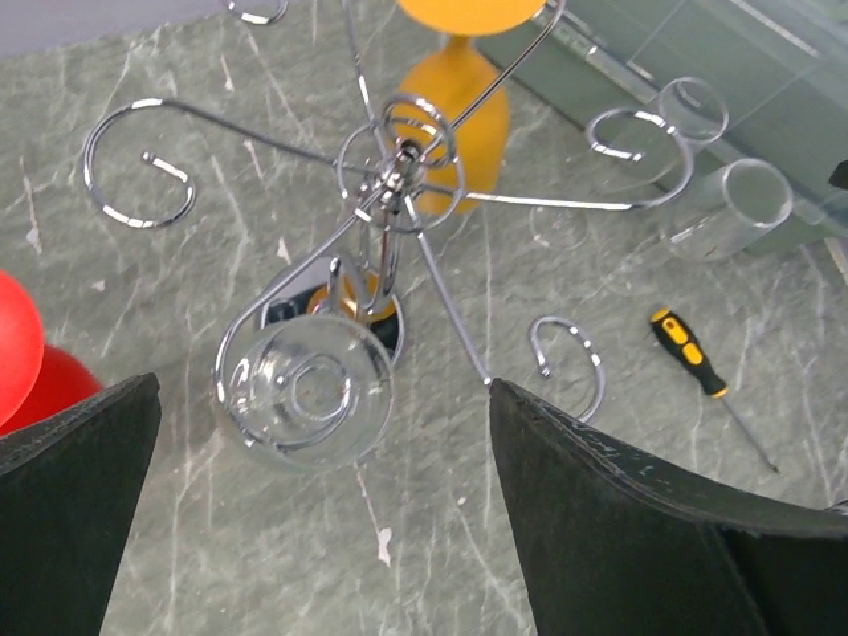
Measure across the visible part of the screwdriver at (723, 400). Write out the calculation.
Physical size ≈ 20.8 cm
Endpoints: (656, 311), (777, 472)
Size in pixels = √((777 - 656)² + (472 - 311)²) = 201 px
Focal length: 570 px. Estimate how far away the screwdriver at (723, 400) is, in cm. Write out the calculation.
Distance = focal length · physical size / size in pixels = 570 · 20.8 / 201 = 59.0 cm
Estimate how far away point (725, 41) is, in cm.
47.2
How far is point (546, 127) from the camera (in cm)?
64.3
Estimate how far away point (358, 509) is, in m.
0.525
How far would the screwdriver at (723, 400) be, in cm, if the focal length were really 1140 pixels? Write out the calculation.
Distance = focal length · physical size / size in pixels = 1140 · 20.8 / 201 = 118.0 cm
